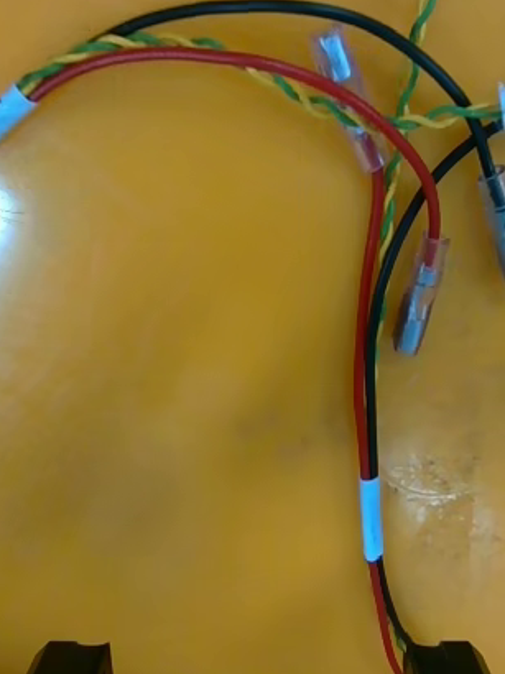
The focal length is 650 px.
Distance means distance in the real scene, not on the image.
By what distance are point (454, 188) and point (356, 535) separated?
0.080 metres

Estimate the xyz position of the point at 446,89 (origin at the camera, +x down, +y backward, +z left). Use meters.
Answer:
(-0.040, -0.104, -0.031)

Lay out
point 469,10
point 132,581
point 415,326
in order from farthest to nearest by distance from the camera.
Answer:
point 132,581
point 415,326
point 469,10

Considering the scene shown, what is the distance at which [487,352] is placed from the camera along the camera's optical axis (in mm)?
128

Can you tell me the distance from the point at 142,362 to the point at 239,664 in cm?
9.1

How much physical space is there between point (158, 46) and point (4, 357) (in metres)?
0.066

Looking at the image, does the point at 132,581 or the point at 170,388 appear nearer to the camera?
the point at 170,388

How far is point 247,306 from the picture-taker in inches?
4.87

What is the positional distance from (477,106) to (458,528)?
3.63 inches

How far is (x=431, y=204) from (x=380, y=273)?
0.051ft

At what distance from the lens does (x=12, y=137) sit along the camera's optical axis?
0.363 feet

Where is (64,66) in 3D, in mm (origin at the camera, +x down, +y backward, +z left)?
(-43, -104, 30)

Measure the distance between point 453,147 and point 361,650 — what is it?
0.413ft

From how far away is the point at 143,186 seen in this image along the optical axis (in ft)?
0.373

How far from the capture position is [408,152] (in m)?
0.106

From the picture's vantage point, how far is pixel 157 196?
0.115 m

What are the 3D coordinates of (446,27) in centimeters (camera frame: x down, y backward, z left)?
(-4.9, -10.3, -3.1)

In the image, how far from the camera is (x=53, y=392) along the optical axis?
0.433ft

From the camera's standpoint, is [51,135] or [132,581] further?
[132,581]

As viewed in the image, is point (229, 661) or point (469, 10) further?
point (229, 661)

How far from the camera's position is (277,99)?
0.107 meters

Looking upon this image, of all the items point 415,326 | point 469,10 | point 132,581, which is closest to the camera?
point 469,10

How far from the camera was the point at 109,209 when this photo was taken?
0.380 feet
